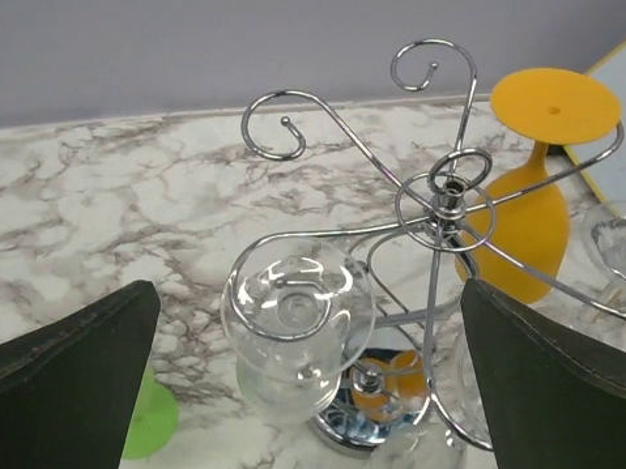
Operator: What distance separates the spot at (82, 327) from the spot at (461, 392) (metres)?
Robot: Just about 0.159 metres.
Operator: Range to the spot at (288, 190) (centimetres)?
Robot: Roughly 69.0 centimetres.
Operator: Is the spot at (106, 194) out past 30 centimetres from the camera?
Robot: Yes.
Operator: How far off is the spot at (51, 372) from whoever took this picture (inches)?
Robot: Roughly 3.8 inches from the viewpoint.
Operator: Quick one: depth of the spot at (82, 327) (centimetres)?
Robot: Looks like 10.8 centimetres.
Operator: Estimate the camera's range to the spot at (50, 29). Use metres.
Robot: About 0.622 metres from the camera.
